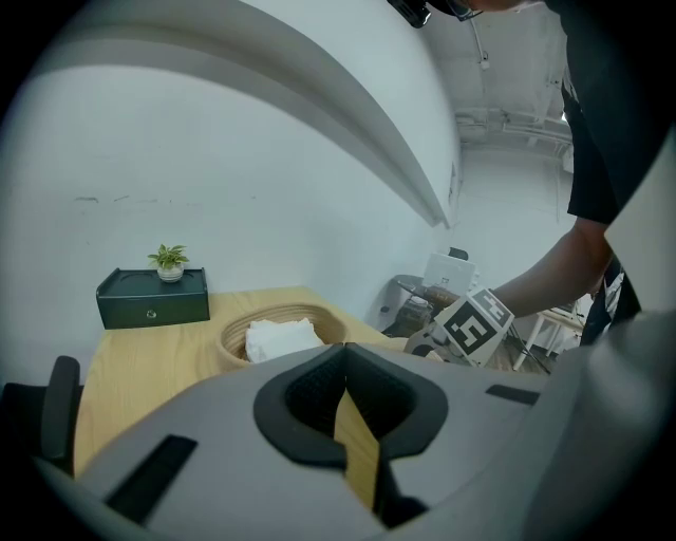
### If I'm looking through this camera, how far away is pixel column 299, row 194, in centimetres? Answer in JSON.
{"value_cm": 51.2}

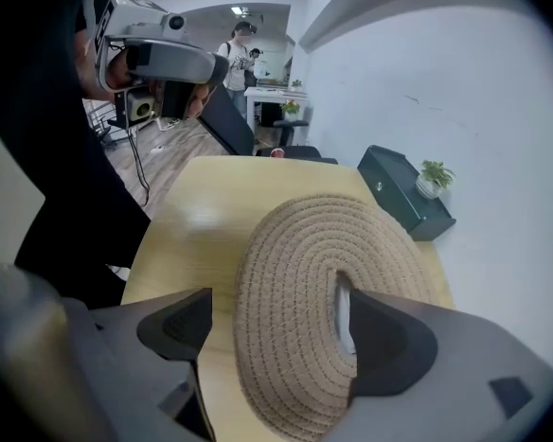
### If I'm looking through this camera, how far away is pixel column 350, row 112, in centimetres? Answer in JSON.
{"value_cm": 54.5}

